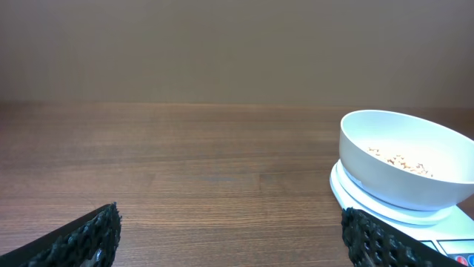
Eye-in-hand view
the white scale at (441, 228) vertical displacement from gripper boresight, wrist camera: Down by 151 millimetres
the white scale at (441, 228) horizontal side vs hand: Right
the white bowl at (401, 133) lateral offset relative to the gripper: Right by 254 millimetres
the white scale at (441, 228) along-axis offset from fingertips: 133 millimetres
